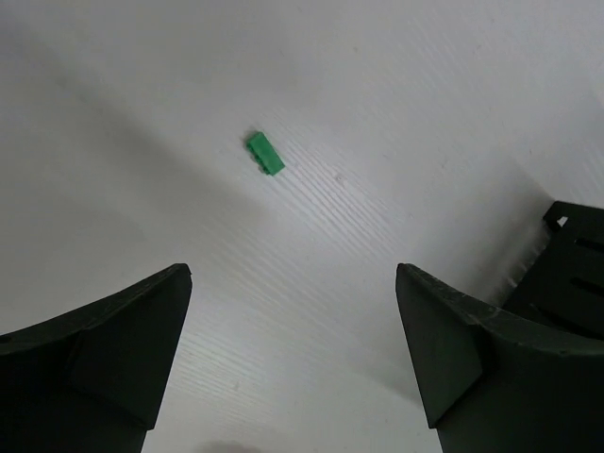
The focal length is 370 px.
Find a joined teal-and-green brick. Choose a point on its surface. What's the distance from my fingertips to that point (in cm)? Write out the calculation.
Where the fingertips would meet: at (290, 272), depth: about 14.9 cm
Joined teal-and-green brick: at (259, 145), depth: about 20.9 cm
Forward = object depth - fingertip depth = 20.9 - 14.9 = 6.0 cm
Right of the fingertips: about -2.0 cm
Down from the fingertips: about -6.5 cm
Total distance = sqrt(forward^2 + right^2 + down^2) = sqrt(6.0^2 + (-2.0)^2 + (-6.5)^2) = 9.1 cm
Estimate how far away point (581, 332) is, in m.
0.245
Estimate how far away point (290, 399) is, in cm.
26.8
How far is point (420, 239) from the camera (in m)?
0.274
